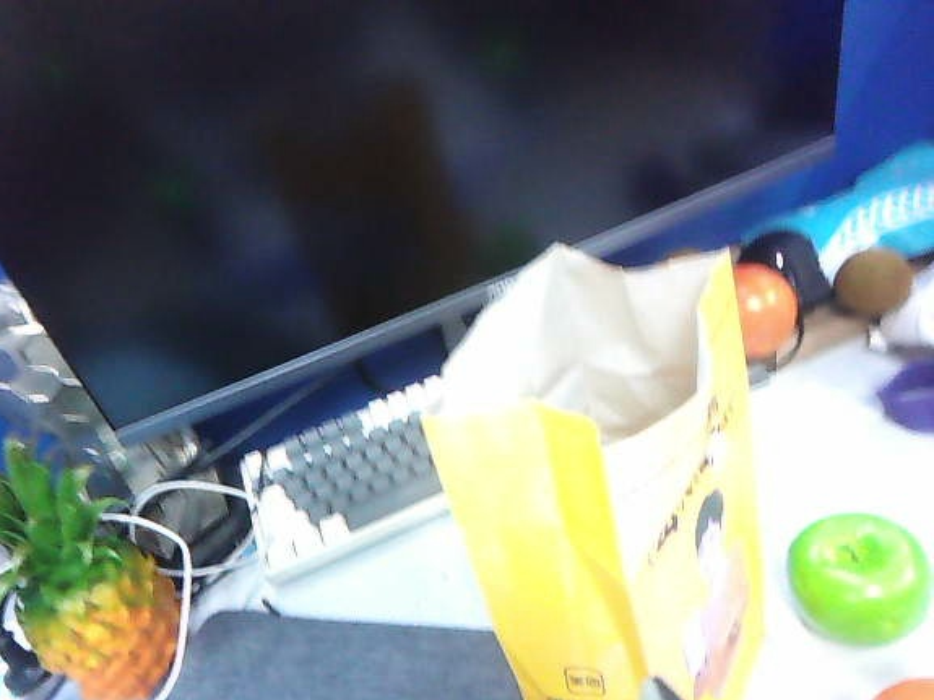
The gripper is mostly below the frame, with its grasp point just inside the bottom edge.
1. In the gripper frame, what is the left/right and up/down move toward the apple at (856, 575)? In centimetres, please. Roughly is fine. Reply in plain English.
You'd move 26 centimeters right and 23 centimeters down.
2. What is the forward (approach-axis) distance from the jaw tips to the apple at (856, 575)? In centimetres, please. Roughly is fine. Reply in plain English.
About 27 centimeters.
